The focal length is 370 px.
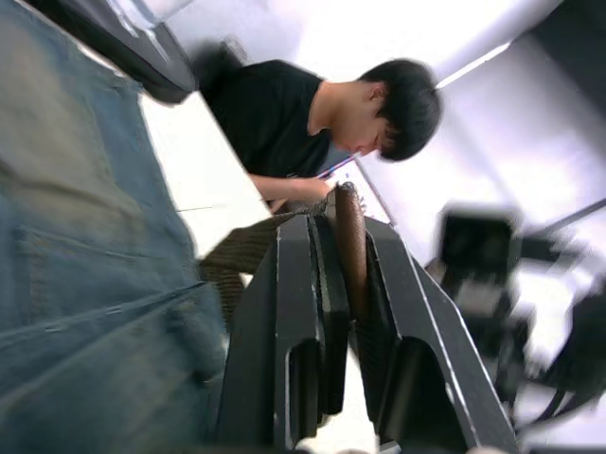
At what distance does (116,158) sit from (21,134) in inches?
3.66

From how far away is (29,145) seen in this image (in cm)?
19.3

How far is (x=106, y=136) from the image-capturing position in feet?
0.937

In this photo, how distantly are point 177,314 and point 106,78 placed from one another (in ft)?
0.840

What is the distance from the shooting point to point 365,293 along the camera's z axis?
68mm

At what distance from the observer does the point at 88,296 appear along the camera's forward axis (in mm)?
171

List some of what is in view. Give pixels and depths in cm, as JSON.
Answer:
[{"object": "black shirt", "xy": [285, 124], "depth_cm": 93.8}, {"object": "brown strap", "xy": [349, 256], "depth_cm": 7.0}]

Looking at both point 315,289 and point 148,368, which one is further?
point 148,368

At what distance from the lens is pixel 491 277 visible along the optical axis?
0.754 feet

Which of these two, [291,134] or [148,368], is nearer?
[148,368]

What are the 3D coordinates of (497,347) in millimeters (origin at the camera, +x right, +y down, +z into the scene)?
(114, 70, 214)

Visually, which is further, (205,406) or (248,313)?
(205,406)

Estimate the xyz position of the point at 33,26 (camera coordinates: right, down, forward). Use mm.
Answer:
(-187, -140, 258)

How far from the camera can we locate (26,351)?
0.131 meters

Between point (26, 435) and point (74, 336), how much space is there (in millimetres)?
40

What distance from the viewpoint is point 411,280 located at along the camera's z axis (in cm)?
6.7

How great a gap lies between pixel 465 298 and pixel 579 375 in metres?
0.071

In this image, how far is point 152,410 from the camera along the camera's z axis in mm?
166
